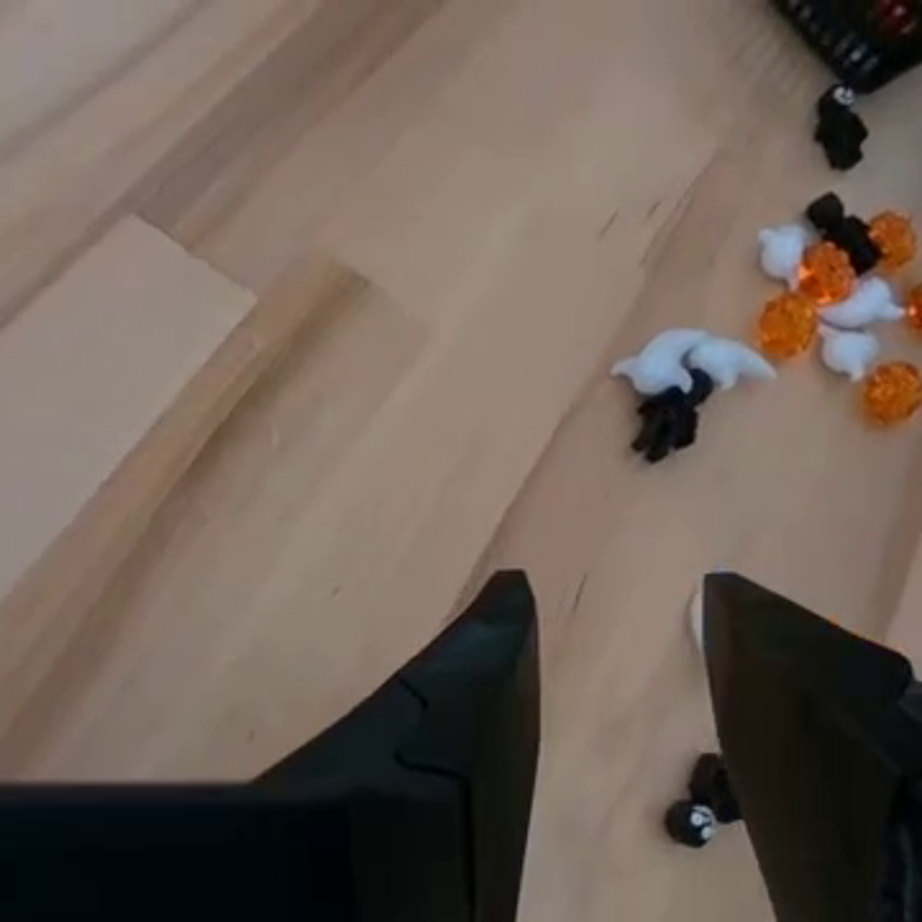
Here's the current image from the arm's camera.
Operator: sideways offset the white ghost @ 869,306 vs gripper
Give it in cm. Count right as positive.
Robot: +10.8
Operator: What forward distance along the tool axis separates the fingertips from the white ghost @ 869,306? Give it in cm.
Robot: 22.4
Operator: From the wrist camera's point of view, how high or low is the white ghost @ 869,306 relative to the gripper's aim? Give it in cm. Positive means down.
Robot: -0.5
